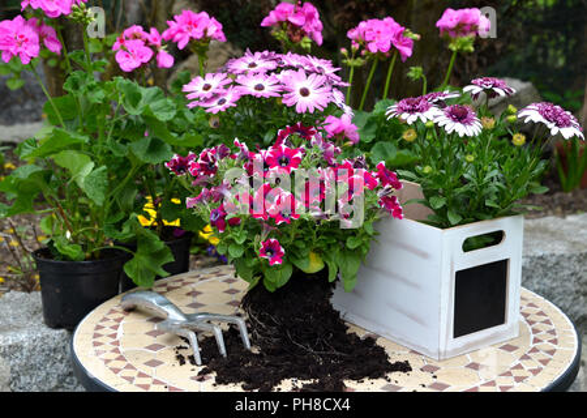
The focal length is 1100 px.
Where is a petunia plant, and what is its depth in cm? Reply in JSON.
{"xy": [290, 205], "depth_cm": 122.5}
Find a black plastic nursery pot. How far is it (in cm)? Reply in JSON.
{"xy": [76, 285], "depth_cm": 153.4}
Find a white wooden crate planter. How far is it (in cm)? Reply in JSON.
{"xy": [437, 284], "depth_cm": 126.9}
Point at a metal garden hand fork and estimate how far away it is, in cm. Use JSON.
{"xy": [184, 320], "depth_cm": 133.1}
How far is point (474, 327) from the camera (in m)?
1.314
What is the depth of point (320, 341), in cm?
130.7
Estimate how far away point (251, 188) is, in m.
1.244
